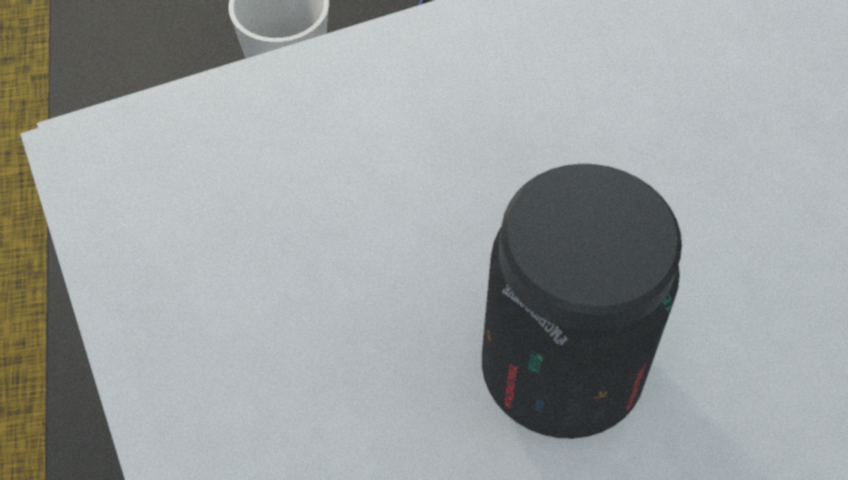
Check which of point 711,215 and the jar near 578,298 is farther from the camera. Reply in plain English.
Between point 711,215 and the jar near 578,298, the greater distance from the camera belongs to point 711,215.
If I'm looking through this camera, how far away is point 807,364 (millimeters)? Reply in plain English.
From the viewpoint of this photo, point 807,364 is 468 mm away.
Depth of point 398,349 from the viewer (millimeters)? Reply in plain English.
The z-distance from the camera to point 398,349 is 471 mm.
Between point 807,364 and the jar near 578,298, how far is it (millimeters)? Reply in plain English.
Measured point to point, the jar near 578,298 and point 807,364 are 144 mm apart.
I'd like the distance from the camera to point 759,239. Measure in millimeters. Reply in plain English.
Measured from the camera, point 759,239 is 500 mm away.
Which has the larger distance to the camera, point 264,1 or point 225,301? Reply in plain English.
Between point 264,1 and point 225,301, the greater distance from the camera belongs to point 264,1.
